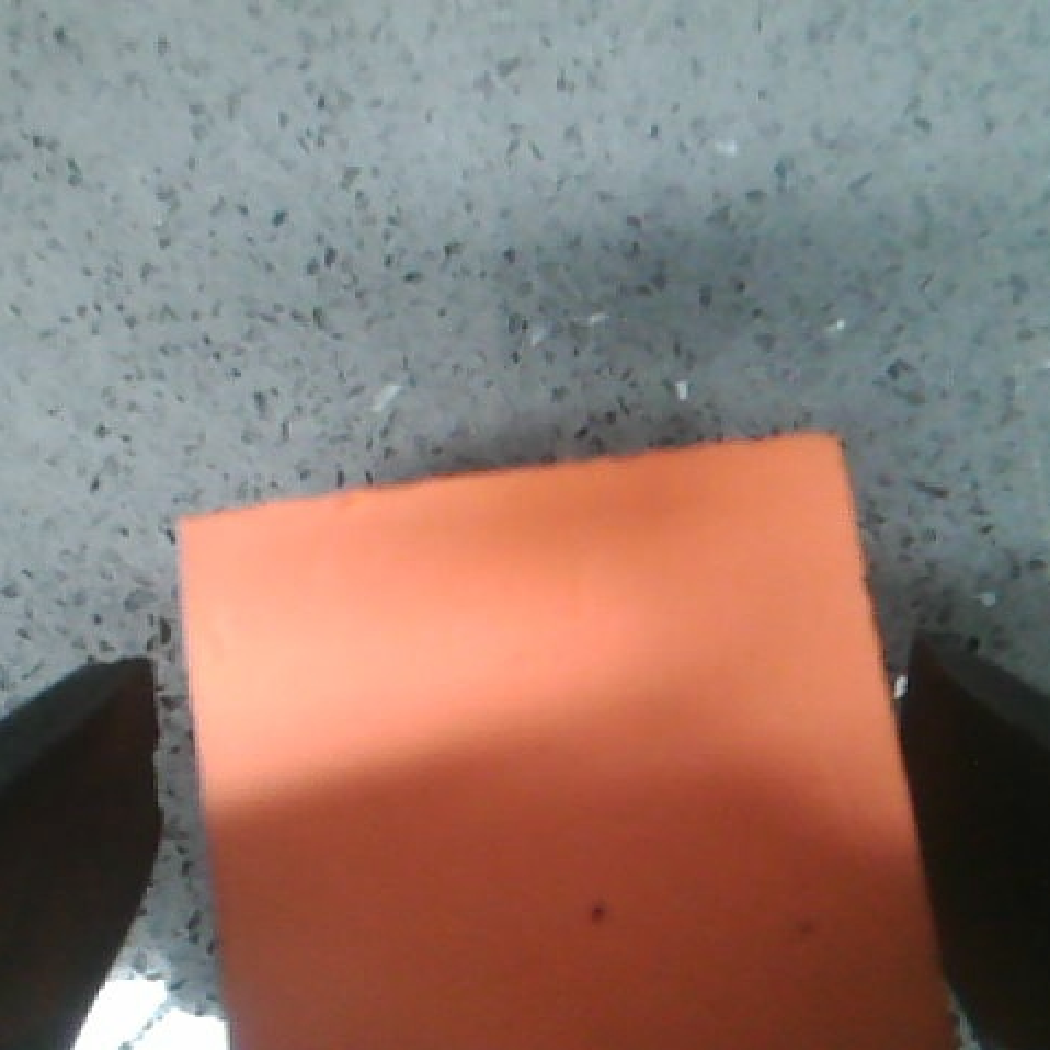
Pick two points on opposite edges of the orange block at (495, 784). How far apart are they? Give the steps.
Real size ≈ 5.6 cm
Opposite edges: (209, 816), (895, 740)
Apparent size = √((895 - 209)² + (816 - 740)²) = 690 px
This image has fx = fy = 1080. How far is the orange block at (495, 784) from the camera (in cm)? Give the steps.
Distance = focal length × real size / apparent size = 1080 × 5.6 / 690 = 8.8 cm
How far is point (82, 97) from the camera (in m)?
0.162
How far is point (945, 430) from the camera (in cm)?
15.6
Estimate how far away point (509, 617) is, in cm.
9.1
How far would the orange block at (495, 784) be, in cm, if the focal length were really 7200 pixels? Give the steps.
Distance = focal length × real size / apparent size = 7200 × 5.6 / 690 = 58.4 cm
